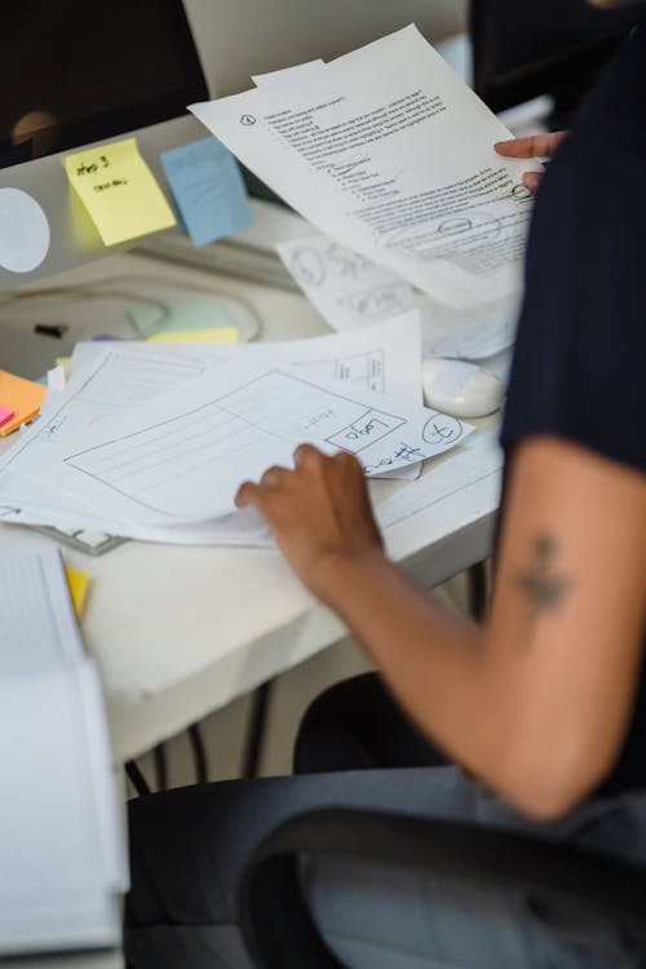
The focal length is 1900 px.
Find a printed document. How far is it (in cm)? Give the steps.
Position in the image: (390, 166)
Edge pixels: (261, 83), (522, 248)
Size in the image = √((522 - 261)² + (248 - 83)²) = 309 px
Real size ≈ 24.9 cm
Distance from the camera = focal length × real size / size in the image = 1900 × 24.9 / 309 = 153.1 cm
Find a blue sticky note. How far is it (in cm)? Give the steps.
Position in the image: (207, 189)
Edge pixels: (187, 145), (226, 234)
Size in the image = √((226 - 187)² + (234 - 145)²) = 97 px
Real size ≈ 8.7 cm
Distance from the camera = focal length × real size / size in the image = 1900 × 8.7 / 97 = 170.4 cm
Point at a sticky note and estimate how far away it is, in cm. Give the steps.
Position in the image: (119, 191)
Edge pixels: (84, 151), (154, 231)
Size in the image = √((154 - 84)² + (231 - 151)²) = 106 px
Real size ≈ 9.1 cm
Distance from the camera = focal length × real size / size in the image = 1900 × 9.1 / 106 = 163.1 cm
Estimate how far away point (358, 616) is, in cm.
123.2
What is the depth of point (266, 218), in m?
1.85
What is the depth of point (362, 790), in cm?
137.7
